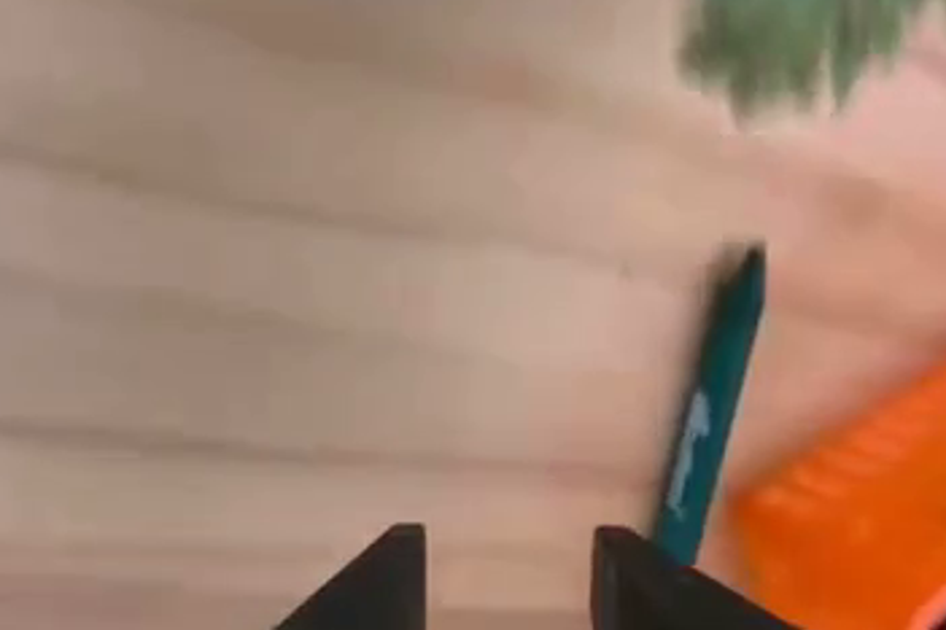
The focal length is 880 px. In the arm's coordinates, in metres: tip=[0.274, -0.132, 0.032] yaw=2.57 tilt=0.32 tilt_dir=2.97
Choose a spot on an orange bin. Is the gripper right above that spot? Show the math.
Orange bin: pixel (901, 515)
Going straight down, the gripper lands at: (424, 458)
Offset right in the image ≈ 0.076 m
Offset up in the image ≈ -0.009 m
Image right, in the arm's axes = (cos(yaw), sin(yaw)) = (cos(2.57), sin(2.57)) = (-0.841, 0.541)
Image up, in the arm's axes = (-sin(yaw), cos(yaw)) = (-0.541, -0.841)
Move = offset right × image right + offset up × image up = 0.076 × (-0.841, 0.541) + (-0.009) × (-0.541, -0.841) = (-0.059, 0.049) m
New position = tip + move = (0.274, -0.132) + (-0.059, 0.049) = (0.215, -0.083) m
Distance to move = √((-0.059)² + 0.049²) = 0.077 m
Lined up (within 0.02 m)? 0.077 ≥ 0.02, so no
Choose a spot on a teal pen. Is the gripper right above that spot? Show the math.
Teal pen: pixel (739, 297)
Going straight down, the gripper lands at: (424, 458)
Offset right in the image ≈ 0.061 m
Offset up in the image ≈ 0.025 m
Image right, in the arm's axes = (cos(yaw), sin(yaw)) = (cos(2.57), sin(2.57)) = (-0.841, 0.541)
Image up, in the arm's axes = (-sin(yaw), cos(yaw)) = (-0.541, -0.841)
Move = offset right × image right + offset up × image up = 0.061 × (-0.841, 0.541) + 0.025 × (-0.541, -0.841) = (-0.065, 0.012) m
New position = tip + move = (0.274, -0.132) + (-0.065, 0.012) = (0.209, -0.120) m
Distance to move = √((-0.065)² + 0.012²) = 0.066 m
Lined up (within 0.02 m)? 0.066 ≥ 0.02, so no
